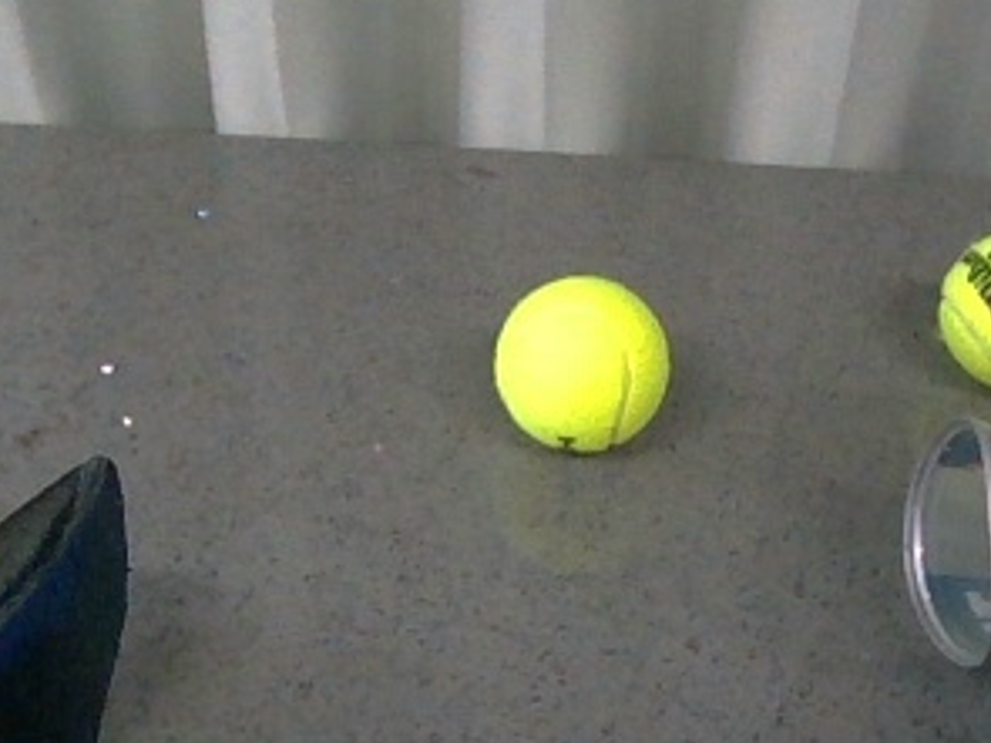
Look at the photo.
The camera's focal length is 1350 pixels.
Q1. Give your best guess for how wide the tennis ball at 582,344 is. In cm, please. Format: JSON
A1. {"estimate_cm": 6.6}

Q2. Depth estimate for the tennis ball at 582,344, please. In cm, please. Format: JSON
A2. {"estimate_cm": 49.7}

